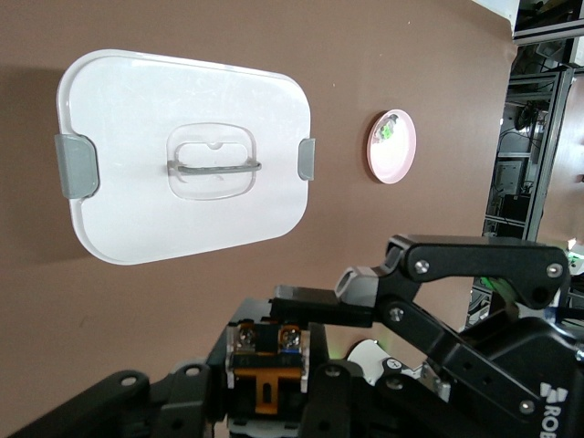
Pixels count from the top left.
Give me the depth of point (161, 164). -> 41.5 centimetres
How far away does point (286, 124) sit from the point where this was shot? -> 51.1 centimetres
Please compute the straight-line distance between point (161, 164) and point (237, 387). -> 34.7 centimetres
How far is point (170, 179) located from point (341, 175)? -> 47.8 centimetres
From where the camera stands, is point (453, 243) or point (237, 387) closer? -> point (237, 387)
Work out how far point (453, 243) is from point (286, 124). -> 39.9 centimetres
